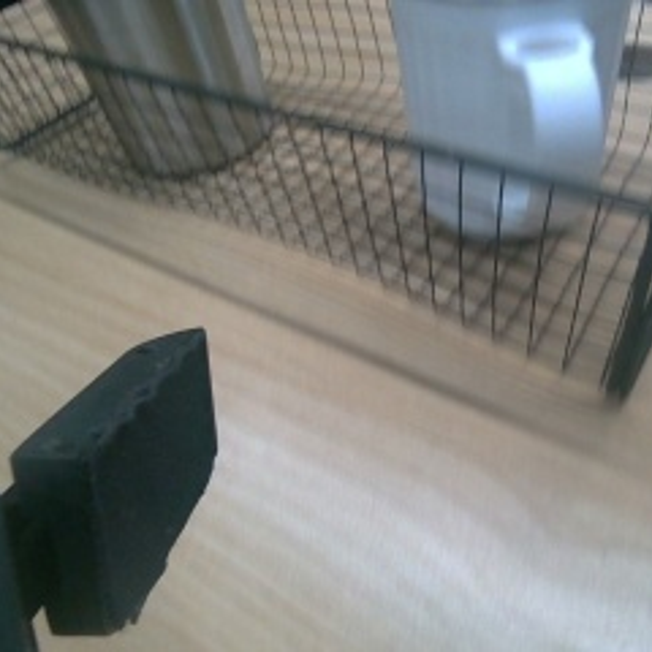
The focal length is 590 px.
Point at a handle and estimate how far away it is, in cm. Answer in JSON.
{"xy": [547, 50], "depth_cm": 17.6}
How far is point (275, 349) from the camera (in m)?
0.229
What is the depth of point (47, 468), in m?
0.061
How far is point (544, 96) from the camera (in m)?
0.176
